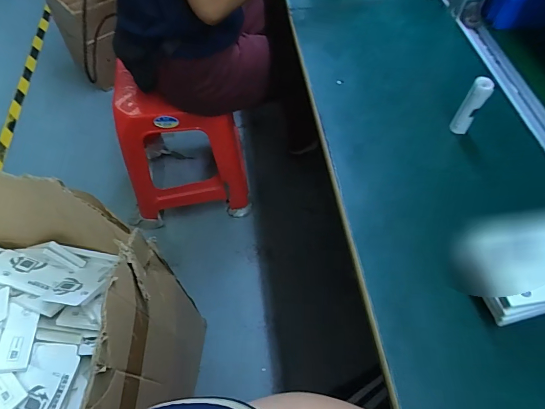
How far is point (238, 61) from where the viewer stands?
2.599 ft

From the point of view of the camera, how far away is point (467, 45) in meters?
0.654

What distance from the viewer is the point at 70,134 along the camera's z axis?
136.6 centimetres

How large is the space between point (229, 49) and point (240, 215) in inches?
23.03

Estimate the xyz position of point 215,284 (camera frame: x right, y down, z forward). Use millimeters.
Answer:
(-183, 254, 1150)

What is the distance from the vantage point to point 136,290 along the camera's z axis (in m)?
0.533

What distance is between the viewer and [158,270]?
669 mm

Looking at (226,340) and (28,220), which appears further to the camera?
(226,340)

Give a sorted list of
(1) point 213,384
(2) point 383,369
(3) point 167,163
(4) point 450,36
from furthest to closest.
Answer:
(3) point 167,163 → (1) point 213,384 → (4) point 450,36 → (2) point 383,369

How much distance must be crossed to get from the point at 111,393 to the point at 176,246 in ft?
2.573

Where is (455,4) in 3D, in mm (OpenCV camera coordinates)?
(335, -368, 664)

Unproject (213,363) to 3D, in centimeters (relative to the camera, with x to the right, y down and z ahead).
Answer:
(-17.0, 45.7, 104.2)

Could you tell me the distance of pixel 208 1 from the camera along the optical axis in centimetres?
59.6

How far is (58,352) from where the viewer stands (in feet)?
2.211

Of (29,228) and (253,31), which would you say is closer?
(29,228)

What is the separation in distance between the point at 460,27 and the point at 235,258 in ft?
2.776

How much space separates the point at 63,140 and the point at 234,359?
1.011m

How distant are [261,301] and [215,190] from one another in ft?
1.224

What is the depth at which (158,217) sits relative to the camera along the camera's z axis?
3.931 ft

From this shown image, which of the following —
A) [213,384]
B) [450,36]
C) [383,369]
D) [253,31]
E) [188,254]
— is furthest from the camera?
[188,254]

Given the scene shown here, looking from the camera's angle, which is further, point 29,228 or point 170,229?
point 170,229

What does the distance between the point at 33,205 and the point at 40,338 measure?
0.249 m

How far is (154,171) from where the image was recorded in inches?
51.10
